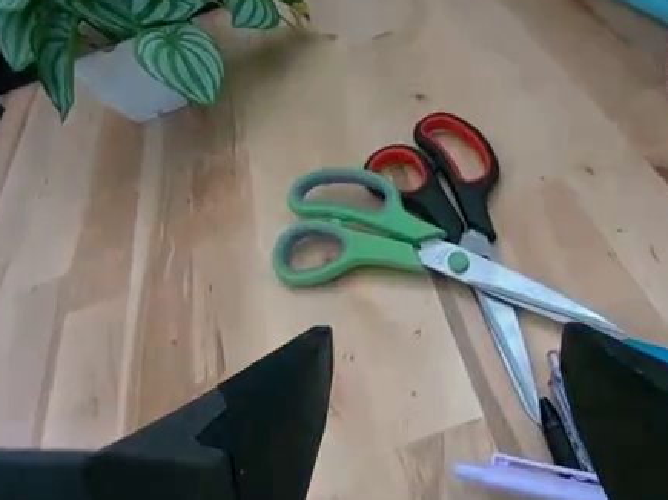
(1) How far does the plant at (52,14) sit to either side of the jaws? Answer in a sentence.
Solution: I need to move sideways to line up with the plant at (52,14), and the move is 23.5 cm left.
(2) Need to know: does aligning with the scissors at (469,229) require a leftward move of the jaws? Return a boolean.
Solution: False
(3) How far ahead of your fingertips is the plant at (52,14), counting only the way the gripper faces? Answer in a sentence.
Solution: Projected onto the approach axis, the distance from the fingertips to the plant at (52,14) comes to 25.9 cm.
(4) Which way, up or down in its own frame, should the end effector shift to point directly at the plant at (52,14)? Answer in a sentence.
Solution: In gripper coordinates, the vertical direction toward the plant at (52,14) is up.
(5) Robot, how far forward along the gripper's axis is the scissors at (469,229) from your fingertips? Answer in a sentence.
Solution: The scissors at (469,229) lies ahead of the gripper tips, along the gripper axis, by 15.8 cm.
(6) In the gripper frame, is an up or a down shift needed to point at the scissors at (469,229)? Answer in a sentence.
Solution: In the tool frame, the vertical direction toward the scissors at (469,229) is down.
